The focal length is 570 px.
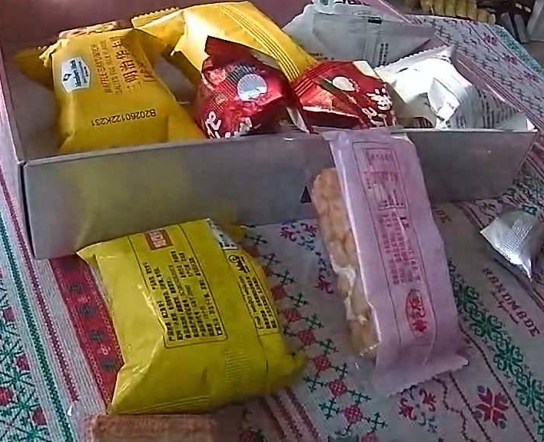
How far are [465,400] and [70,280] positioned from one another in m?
0.16

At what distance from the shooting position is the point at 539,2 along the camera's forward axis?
5.193 feet

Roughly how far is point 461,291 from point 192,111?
137mm

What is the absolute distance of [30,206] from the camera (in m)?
0.18

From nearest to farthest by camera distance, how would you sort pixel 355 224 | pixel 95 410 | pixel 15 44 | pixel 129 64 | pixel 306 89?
pixel 95 410, pixel 355 224, pixel 129 64, pixel 306 89, pixel 15 44

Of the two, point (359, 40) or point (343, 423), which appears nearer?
point (343, 423)

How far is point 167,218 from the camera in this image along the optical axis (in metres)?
0.21

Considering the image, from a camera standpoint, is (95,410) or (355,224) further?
(355,224)

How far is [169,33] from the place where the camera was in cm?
29.1

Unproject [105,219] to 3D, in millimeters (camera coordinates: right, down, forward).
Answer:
(-60, -1, 203)

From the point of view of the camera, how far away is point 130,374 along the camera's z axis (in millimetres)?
153

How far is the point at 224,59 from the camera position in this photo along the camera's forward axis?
19.9 centimetres

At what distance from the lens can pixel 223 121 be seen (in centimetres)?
20.7

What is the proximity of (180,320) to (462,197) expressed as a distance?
187mm

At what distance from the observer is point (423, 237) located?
0.20m

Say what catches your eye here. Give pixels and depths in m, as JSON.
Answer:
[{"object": "open snack box", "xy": [253, 184], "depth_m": 0.223}, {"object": "pink pack", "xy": [392, 253], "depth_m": 0.195}, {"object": "yellow pack", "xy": [192, 314], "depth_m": 0.166}, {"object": "small silver pack", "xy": [515, 241], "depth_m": 0.255}]

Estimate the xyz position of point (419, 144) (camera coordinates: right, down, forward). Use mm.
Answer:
(65, -35, 247)

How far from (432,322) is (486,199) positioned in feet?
0.46
